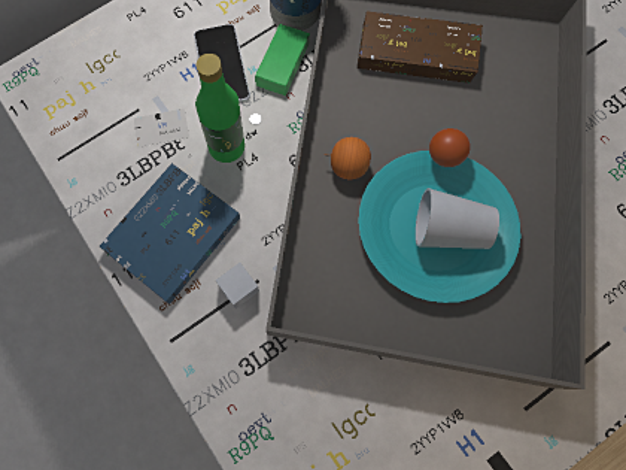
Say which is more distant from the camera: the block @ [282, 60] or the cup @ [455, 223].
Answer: the block
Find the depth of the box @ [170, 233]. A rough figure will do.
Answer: 0.76 m
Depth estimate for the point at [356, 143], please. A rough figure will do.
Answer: 0.78 m
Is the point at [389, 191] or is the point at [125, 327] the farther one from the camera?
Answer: the point at [125, 327]
